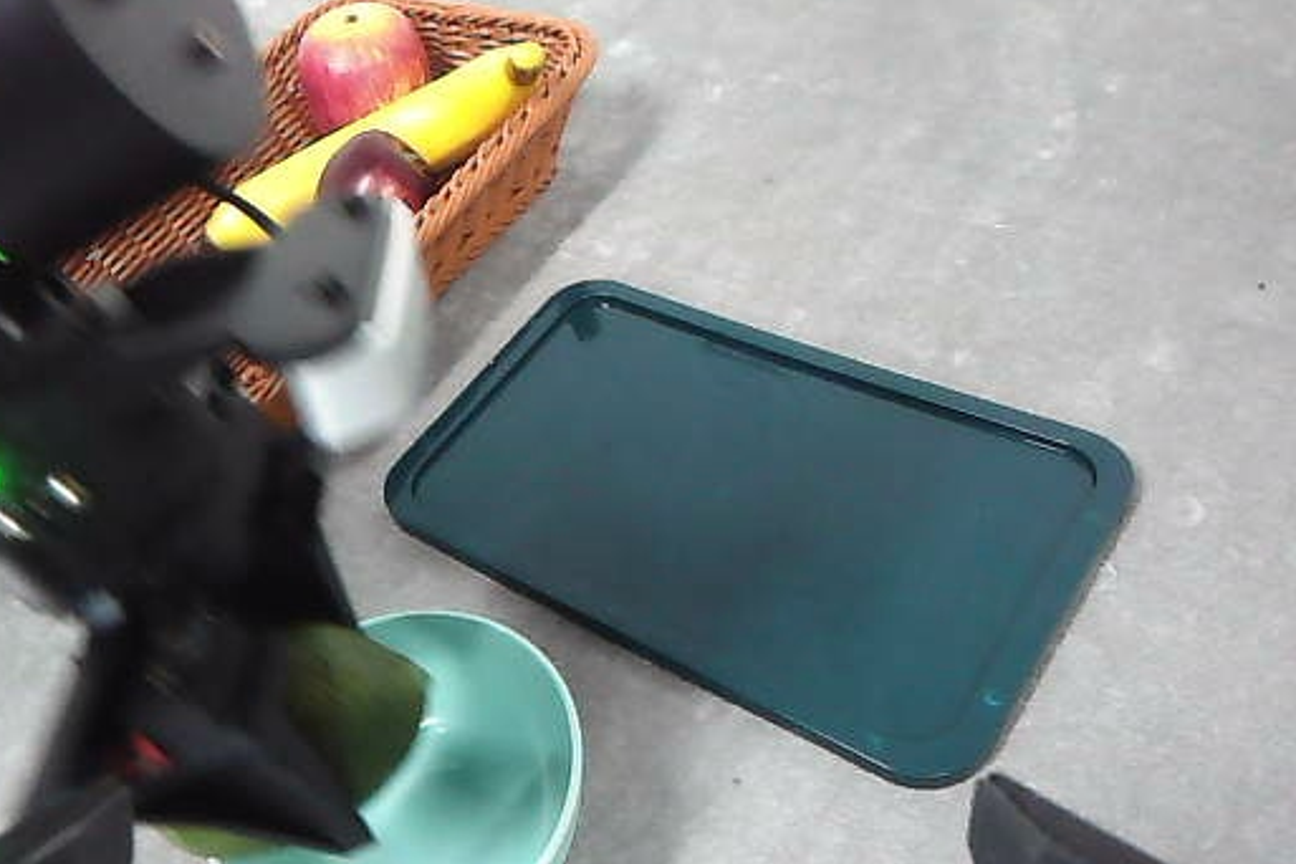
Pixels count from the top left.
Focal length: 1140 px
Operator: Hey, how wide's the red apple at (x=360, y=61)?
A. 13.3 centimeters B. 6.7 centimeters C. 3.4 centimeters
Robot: B.
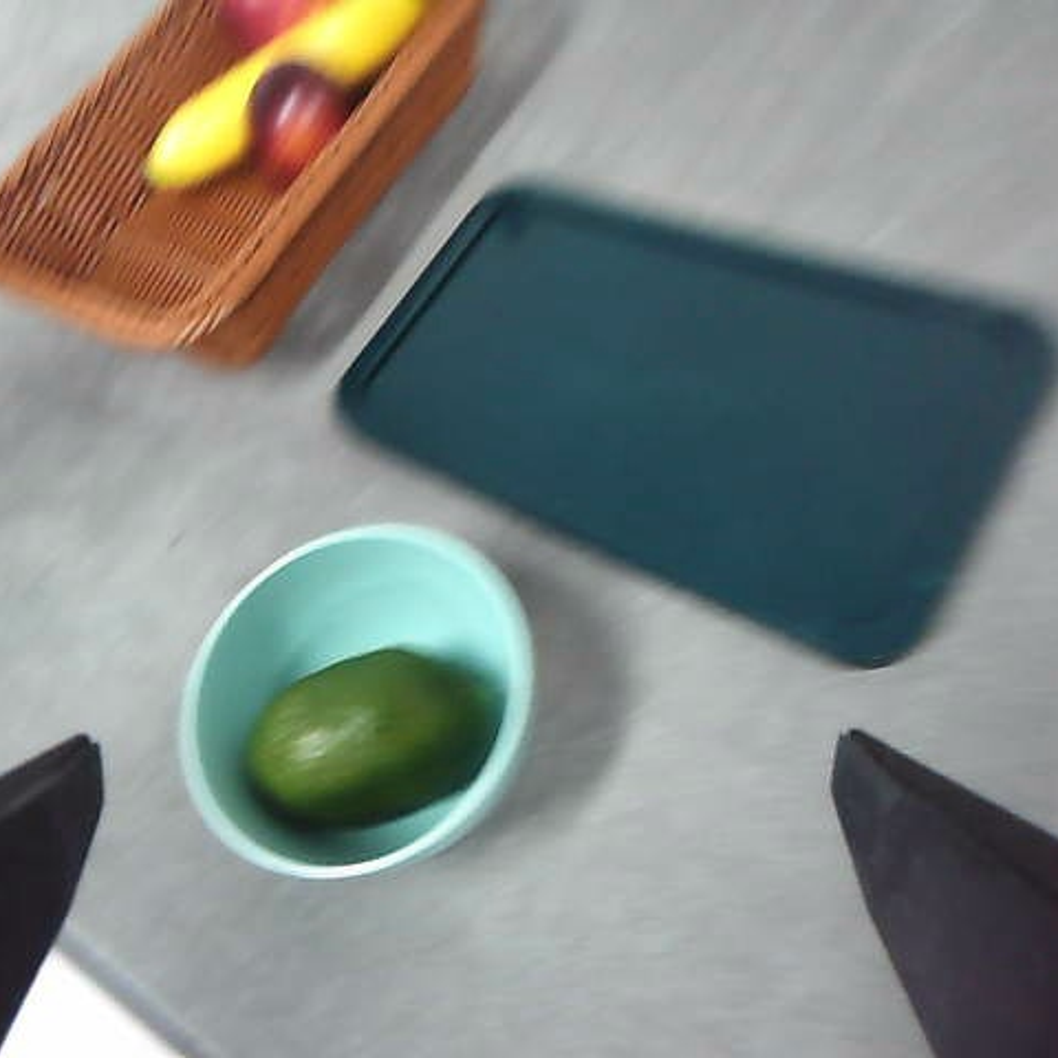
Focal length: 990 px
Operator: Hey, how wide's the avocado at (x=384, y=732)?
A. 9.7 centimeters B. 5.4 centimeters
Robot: B.
